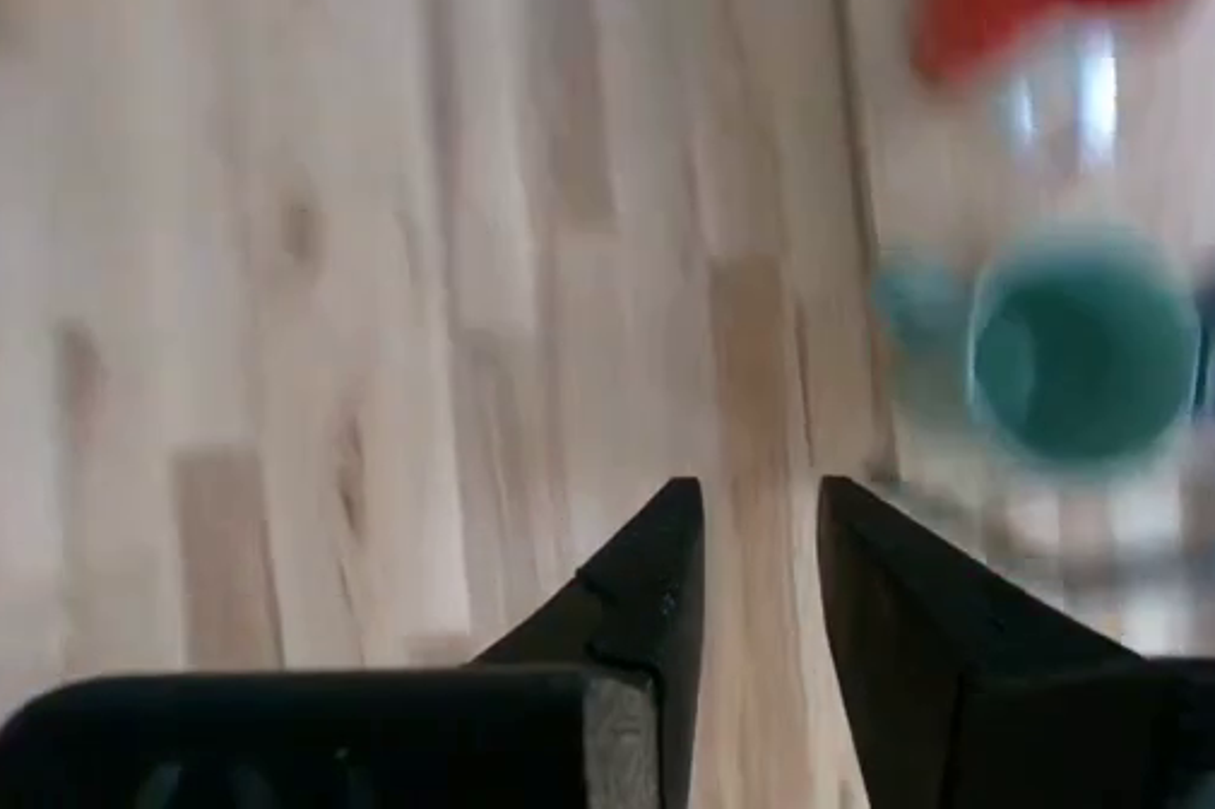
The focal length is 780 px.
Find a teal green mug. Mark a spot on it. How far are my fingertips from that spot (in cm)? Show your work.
Where the fingertips would meet: at (769, 512), depth: about 10.9 cm
Teal green mug: at (1059, 340), depth: about 31.4 cm
Forward = object depth - fingertip depth = 31.4 - 10.9 = 20.5 cm
Right of the fingertips: about 13.7 cm
Down from the fingertips: about -3.4 cm
Total distance = sqrt(forward^2 + right^2 + down^2) = sqrt(20.5^2 + 13.7^2 + (-3.4)^2) = 24.9 cm
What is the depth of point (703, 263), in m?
0.40
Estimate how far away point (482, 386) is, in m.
0.39
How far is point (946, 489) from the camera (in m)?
0.37
